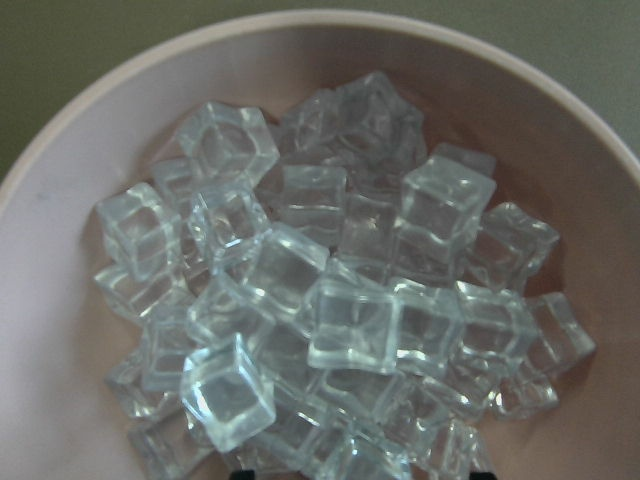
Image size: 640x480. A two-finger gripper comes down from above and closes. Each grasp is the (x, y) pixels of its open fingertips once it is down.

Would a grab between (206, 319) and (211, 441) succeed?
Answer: Yes

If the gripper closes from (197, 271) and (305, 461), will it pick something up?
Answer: Yes

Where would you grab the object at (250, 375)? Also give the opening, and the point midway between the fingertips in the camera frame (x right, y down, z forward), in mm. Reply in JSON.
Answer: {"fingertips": [[179, 330], [285, 423]], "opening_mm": 47, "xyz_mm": [-29, 46, 152]}

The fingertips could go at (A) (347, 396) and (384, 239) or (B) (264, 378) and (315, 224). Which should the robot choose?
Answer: A

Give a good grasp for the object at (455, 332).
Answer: [[381, 403], [414, 236]]

